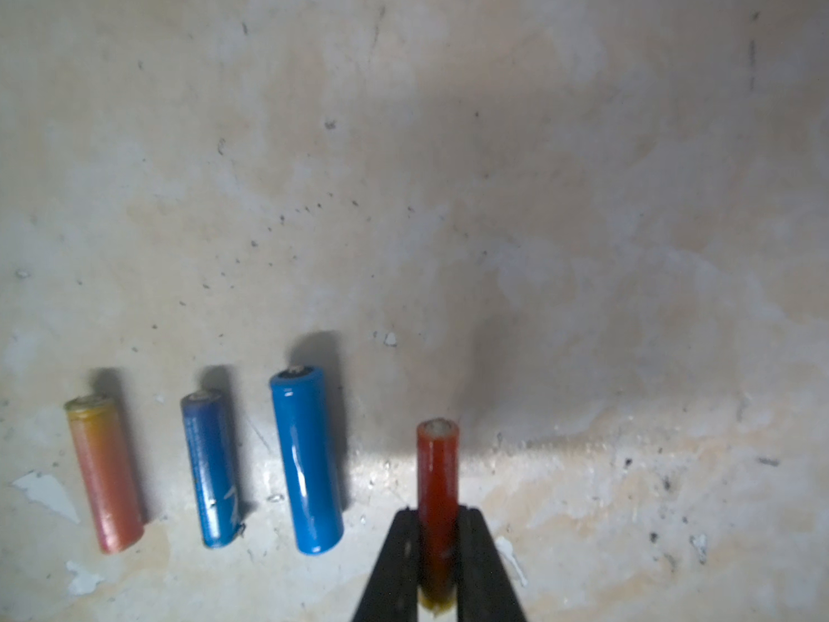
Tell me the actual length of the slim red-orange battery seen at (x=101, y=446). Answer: 1.7 inches
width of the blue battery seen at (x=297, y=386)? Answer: 0.5 inches
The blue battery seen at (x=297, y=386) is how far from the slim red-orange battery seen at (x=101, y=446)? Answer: 2.3 inches
